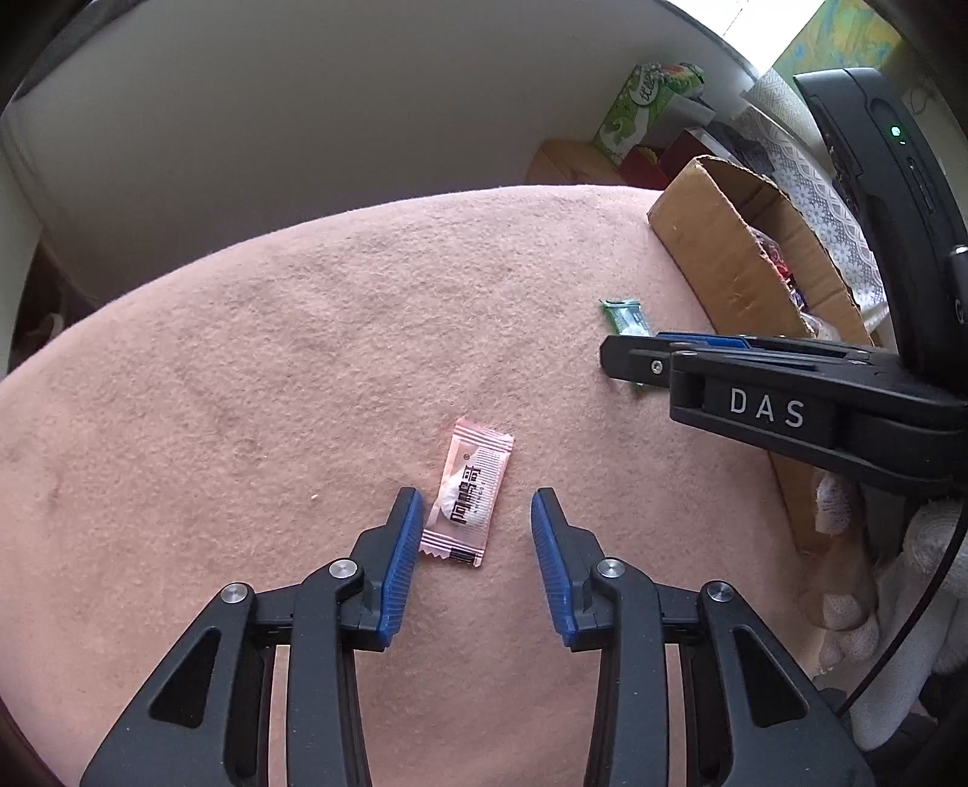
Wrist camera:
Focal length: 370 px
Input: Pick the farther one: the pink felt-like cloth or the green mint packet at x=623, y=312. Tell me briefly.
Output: My answer is the green mint packet.
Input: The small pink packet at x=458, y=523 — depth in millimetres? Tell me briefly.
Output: It's roughly 126 mm from the lens.
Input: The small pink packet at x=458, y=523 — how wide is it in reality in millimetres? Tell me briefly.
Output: Around 20 mm across.
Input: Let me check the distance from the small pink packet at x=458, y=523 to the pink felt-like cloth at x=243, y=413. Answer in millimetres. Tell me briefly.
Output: ~89 mm
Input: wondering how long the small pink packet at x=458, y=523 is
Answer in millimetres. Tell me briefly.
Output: 50 mm end to end.
